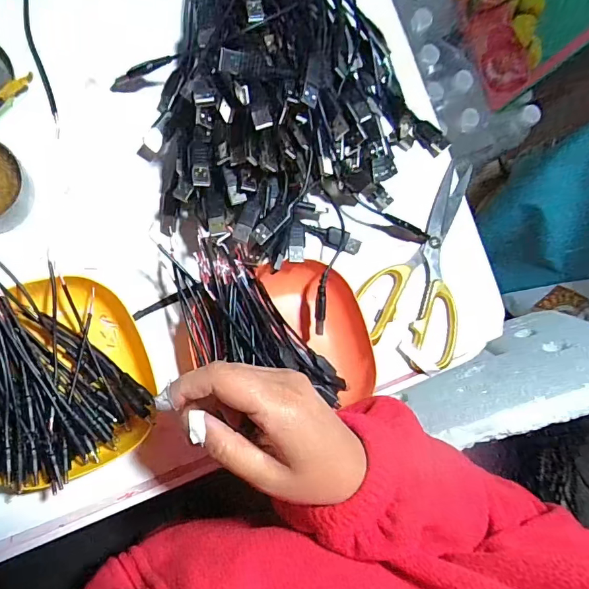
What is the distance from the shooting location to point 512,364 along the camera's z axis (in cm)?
54.4

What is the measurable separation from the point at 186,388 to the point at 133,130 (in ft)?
0.773

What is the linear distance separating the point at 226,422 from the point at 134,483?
0.433ft

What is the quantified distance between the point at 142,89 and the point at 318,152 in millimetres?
158

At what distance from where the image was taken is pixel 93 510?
31.5 cm

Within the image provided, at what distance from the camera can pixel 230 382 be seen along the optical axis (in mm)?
232

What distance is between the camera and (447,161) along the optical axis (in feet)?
1.381

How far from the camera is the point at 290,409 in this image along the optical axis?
23.1 cm

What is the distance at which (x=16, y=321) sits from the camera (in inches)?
11.57

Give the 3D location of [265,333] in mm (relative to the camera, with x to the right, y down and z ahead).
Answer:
(-23, 32, 335)

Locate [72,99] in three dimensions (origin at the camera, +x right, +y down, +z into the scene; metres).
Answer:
(-0.177, -0.152, 0.356)

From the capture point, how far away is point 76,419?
0.960 ft

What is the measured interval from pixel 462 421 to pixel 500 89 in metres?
0.535

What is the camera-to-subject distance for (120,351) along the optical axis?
333mm

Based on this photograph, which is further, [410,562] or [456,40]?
[456,40]

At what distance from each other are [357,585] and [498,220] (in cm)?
64.3

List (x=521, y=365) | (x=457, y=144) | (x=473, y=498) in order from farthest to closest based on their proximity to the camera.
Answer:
(x=457, y=144), (x=521, y=365), (x=473, y=498)

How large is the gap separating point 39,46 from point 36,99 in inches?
1.62

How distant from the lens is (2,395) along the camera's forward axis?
27.8cm

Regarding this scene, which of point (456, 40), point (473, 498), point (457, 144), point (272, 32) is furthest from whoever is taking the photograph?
point (457, 144)

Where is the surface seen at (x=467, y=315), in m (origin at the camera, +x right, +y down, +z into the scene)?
(0.155, 0.022, 0.415)

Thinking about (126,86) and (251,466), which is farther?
(126,86)

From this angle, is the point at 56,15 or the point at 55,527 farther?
the point at 56,15
